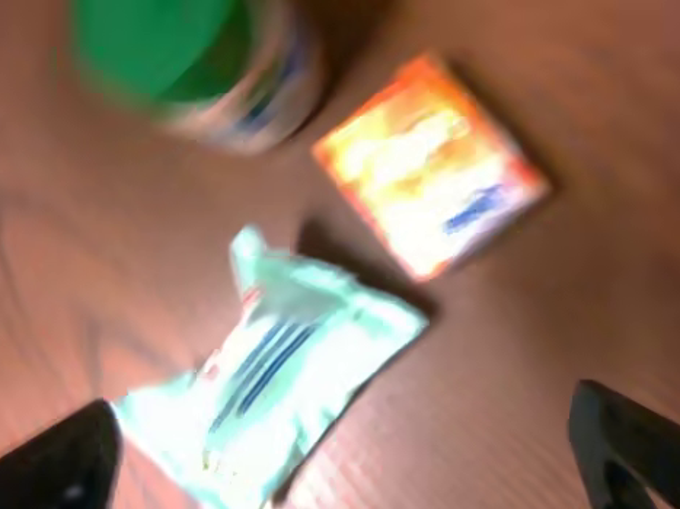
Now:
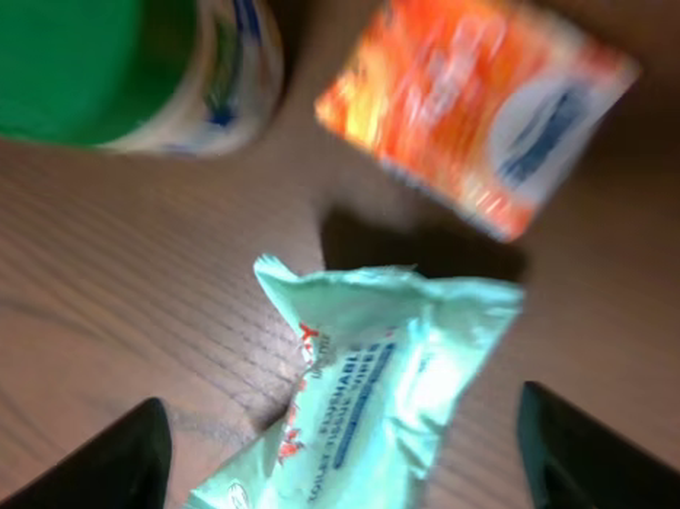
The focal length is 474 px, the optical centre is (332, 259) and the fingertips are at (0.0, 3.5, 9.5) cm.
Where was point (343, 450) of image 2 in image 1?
[249, 401]
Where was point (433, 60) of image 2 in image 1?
[414, 131]
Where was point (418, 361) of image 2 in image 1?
[332, 346]
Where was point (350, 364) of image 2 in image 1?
[276, 328]
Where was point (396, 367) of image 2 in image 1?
[313, 344]
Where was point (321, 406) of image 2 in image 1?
[242, 355]
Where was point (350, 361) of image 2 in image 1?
[277, 326]
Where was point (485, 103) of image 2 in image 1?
[438, 174]
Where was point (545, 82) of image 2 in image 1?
[483, 173]
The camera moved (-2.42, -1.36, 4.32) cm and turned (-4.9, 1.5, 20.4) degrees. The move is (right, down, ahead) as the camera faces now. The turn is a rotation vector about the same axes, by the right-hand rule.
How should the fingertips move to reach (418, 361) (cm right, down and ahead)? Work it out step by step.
Same point in image 1: (332, 346)
Lens distortion: small
Corrected for the turn = (332, 346) rotated by (4.9, -1.5, -20.4) degrees = (343, 302)
Disparity in x = 343 - 418 = -75 px
Pixels from centre = 343 - 332 = 11 px
Depth = (focal length × move right - pixels from centre × move ahead) / disparity = (474 × (-2.42) - 11 × 4.32) / (-75) = (-1147.08 - 47.52) / (-75) = -1194.6 / (-75) = 15.9 cm
Right of the camera = (x - centre x) × depth / focal length = (418 - 332) × 15.9 / 474 = 2.9 cm
Down from the camera = (y - centre y) × depth / focal length = (361 - 259) × 15.9 / 474 = 3.4 cm
Offset = (right, down, depth) - fingertips = (2.9, 3.4, 15.9) - (0.0, 3.5, 9.5) = (2.9, -0.1, 6.4) cm
Between the fingers? no
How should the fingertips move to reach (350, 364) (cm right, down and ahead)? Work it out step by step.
Same point in image 1: (276, 328)
Lens distortion: small
Corrected for the turn = (276, 328) rotated by (4.9, -1.5, -20.4) degrees = (285, 305)
Disparity in x = 285 - 350 = -65 px
Pixels from centre = 285 - 332 = -47 px
Depth = (focal length × move right - pixels from centre × move ahead) / disparity = (474 × (-2.42) - (-47) × 4.32) / (-65) = (-1147.08 - (-203.04)) / (-65) = -944.04 / (-65) = 14.5 cm
Right of the camera = (x - centre x) × depth / focal length = (350 - 332) × 14.5 / 474 = 0.6 cm
Down from the camera = (y - centre y) × depth / focal length = (364 - 259) × 14.5 / 474 = 3.2 cm
Offset = (right, down, depth) - fingertips = (0.6, 3.2, 14.5) - (0.0, 3.5, 9.5) = (0.6, -0.3, 5.0) cm
Between the fingers? no
